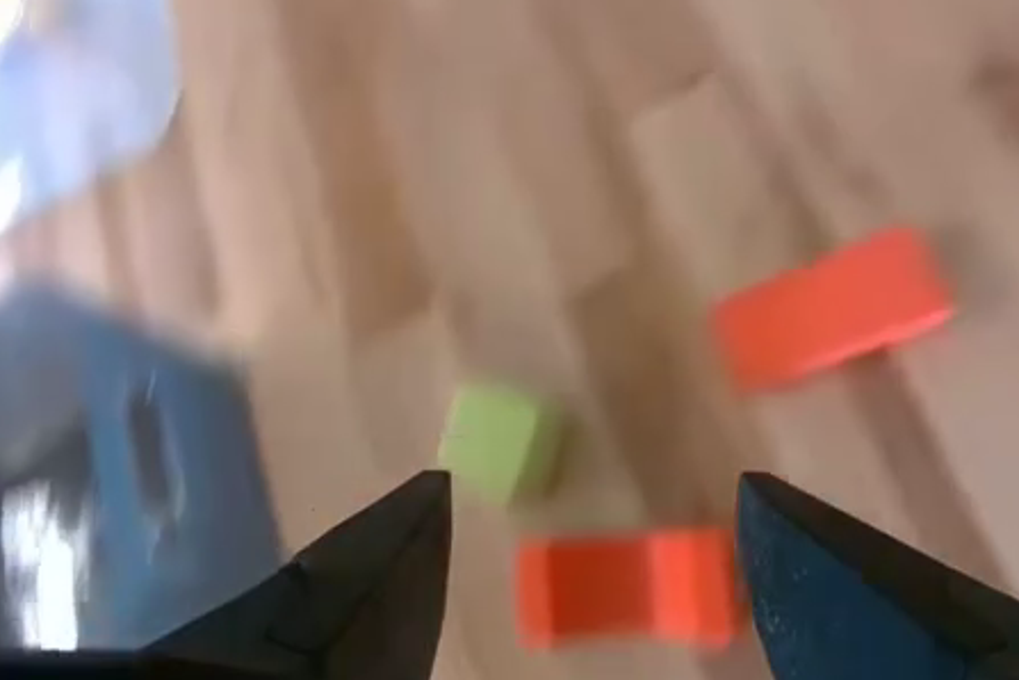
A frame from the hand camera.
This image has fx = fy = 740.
the red bar @ 828,309 broader than 70 millimeters

No.

Find the distance between the red bar @ 828,309 and the camera. Reply in plain English.

The z-distance from the camera to the red bar @ 828,309 is 211 millimeters.

What length does the red bar @ 828,309 have? Reply in plain English.

Tip to tip, the red bar @ 828,309 measures about 64 millimeters.

